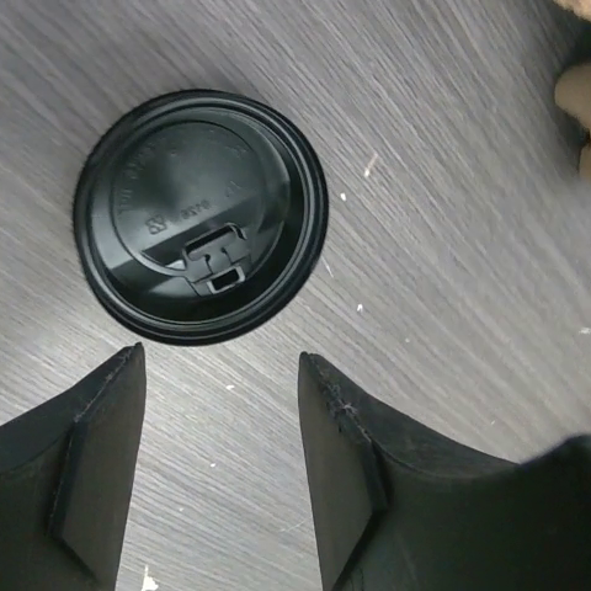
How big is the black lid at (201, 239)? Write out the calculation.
Real size ≈ 9.5 cm
Endpoints: (201, 90), (201, 344)
Size in the image = 344 - 90 = 254 px
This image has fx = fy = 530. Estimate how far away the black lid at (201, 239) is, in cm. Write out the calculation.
Distance from the camera = focal length × real size / size in the image = 530 × 9.5 / 254 = 19.8 cm
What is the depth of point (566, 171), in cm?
25.9
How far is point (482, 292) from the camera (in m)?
0.273
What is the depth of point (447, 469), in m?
0.066
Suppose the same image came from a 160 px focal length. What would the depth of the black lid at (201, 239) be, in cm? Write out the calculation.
Distance from the camera = focal length × real size / size in the image = 160 × 9.5 / 254 = 6.0 cm
